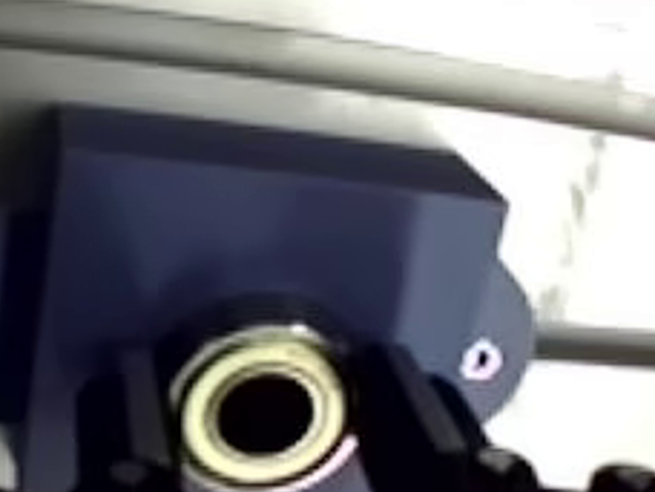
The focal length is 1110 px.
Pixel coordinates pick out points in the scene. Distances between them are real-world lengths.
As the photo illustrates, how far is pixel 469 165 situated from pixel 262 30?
44 millimetres

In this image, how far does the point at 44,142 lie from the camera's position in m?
0.18

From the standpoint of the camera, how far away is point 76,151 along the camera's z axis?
0.532 feet

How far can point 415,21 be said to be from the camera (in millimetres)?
193

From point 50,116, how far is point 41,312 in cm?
3.5

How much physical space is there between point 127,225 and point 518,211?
8.2 cm

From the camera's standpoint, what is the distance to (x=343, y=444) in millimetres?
186

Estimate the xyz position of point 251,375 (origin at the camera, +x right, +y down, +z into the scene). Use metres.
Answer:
(-0.012, 0.021, 0.180)

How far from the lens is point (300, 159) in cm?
18.0

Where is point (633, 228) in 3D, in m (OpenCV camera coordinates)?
(0.064, -0.004, 0.222)

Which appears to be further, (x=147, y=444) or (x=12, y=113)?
(x=12, y=113)

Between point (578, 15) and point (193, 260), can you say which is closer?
point (193, 260)

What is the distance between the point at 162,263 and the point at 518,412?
0.10 meters

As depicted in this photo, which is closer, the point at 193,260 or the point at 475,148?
the point at 193,260

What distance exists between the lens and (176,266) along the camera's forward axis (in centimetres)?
17.3

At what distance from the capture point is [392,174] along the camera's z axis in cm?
18.4

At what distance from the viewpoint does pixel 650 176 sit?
0.22m
